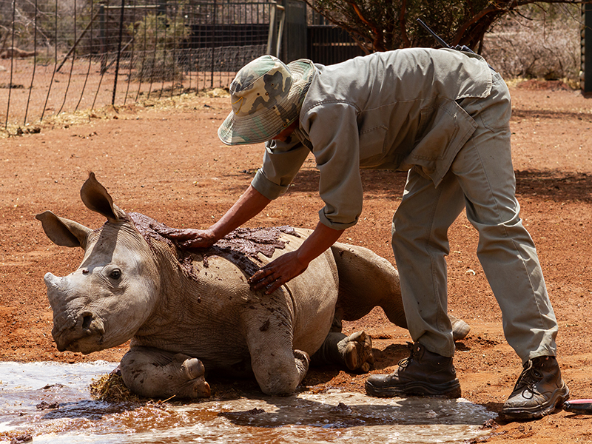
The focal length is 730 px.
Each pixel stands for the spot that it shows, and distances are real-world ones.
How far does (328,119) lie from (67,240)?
159cm

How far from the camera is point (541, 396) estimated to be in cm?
347

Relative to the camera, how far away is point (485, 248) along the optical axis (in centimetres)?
361

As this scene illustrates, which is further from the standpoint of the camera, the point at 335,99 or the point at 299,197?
the point at 299,197

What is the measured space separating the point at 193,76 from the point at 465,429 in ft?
72.0

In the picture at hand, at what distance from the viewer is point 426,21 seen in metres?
11.4

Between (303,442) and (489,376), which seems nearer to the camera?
(303,442)

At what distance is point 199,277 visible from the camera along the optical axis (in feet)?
13.3

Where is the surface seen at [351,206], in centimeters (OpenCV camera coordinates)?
(26, -8, 352)

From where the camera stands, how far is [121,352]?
5.02 m

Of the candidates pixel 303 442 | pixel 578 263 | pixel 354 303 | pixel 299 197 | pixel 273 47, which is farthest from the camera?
pixel 273 47

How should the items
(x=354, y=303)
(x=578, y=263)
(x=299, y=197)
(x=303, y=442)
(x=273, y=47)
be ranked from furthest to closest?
1. (x=273, y=47)
2. (x=299, y=197)
3. (x=578, y=263)
4. (x=354, y=303)
5. (x=303, y=442)

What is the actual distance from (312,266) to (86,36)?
935 inches

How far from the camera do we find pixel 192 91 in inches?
829

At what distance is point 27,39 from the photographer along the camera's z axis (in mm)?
27281

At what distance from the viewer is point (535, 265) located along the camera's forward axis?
3.53 m

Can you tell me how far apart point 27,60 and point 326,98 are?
26852mm

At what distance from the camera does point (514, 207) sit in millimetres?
3592

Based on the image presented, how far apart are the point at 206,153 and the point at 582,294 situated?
805 centimetres

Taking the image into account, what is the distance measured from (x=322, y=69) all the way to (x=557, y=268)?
12.2 ft

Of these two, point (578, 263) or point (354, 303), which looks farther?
point (578, 263)

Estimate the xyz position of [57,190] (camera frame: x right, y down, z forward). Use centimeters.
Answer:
(-314, -41, 966)

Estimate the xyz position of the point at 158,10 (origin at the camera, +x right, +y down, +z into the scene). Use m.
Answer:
(-4.39, -6.75, 23.45)
